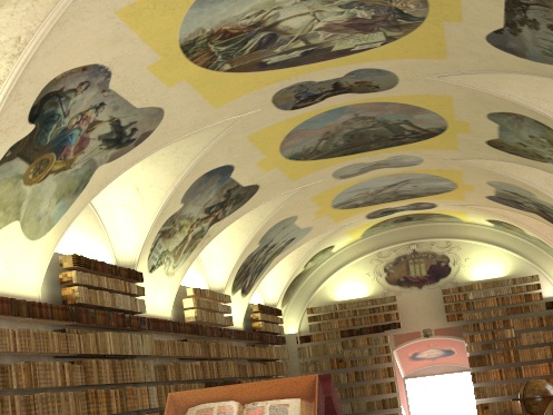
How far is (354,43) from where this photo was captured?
17.1 metres

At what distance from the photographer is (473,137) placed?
23.6m

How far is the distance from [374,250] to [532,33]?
23412 mm

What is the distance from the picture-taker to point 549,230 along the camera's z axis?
35013mm

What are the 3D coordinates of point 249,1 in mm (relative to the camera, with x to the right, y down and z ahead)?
(-402, -2988, 14550)

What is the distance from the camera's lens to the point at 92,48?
1399 cm

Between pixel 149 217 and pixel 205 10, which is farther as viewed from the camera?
pixel 149 217

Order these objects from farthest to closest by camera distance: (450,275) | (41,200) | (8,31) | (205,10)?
(450,275)
(41,200)
(205,10)
(8,31)

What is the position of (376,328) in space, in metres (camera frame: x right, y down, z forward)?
(3.70, 4.53, 37.29)

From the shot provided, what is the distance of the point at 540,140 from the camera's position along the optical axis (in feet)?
72.2

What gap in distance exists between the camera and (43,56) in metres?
13.4

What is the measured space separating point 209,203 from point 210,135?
3.83 m

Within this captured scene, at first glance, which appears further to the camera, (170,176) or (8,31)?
(170,176)

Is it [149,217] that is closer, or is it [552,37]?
[552,37]

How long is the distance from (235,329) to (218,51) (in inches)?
570

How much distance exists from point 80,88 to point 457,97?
8517 mm

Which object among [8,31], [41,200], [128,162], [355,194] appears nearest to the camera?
[8,31]

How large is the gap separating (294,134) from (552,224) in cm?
1247

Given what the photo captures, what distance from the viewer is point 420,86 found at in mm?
19704

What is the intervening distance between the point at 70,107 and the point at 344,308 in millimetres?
23918

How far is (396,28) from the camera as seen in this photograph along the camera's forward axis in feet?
53.6

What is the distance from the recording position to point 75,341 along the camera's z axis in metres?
17.2

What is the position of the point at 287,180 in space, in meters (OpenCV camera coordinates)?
(0.27, -0.68, 25.77)
